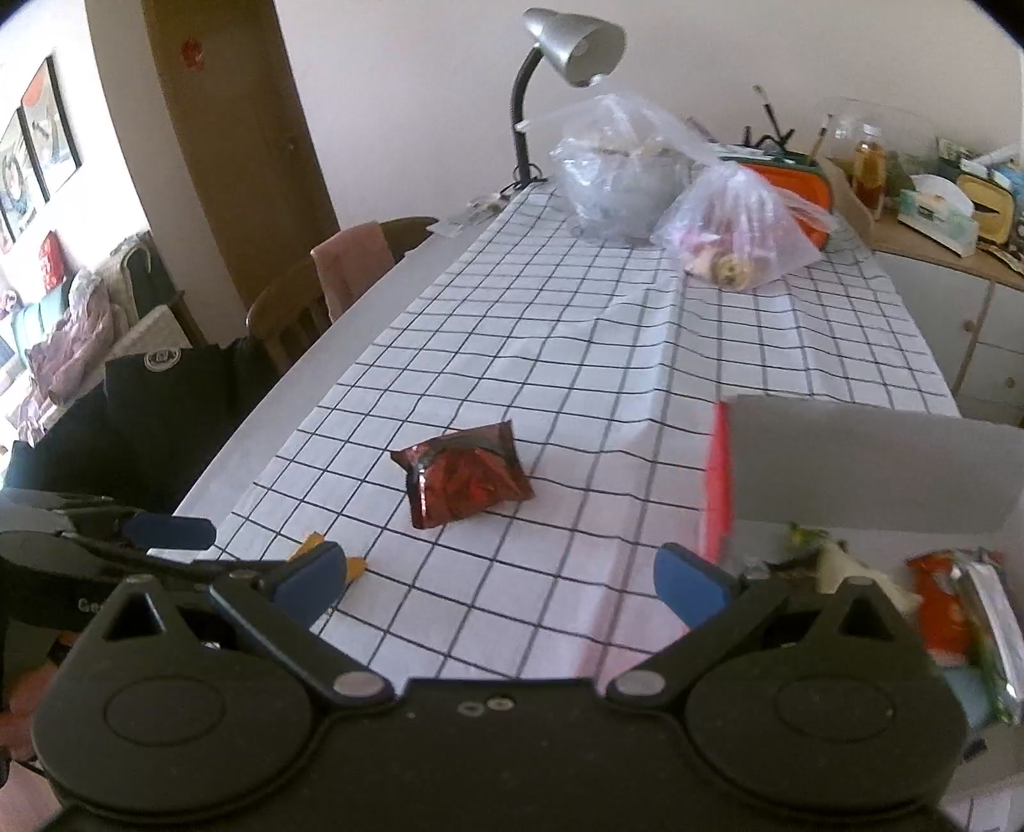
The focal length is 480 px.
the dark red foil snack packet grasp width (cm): 8
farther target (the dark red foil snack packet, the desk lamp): desk lamp
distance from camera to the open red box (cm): 23
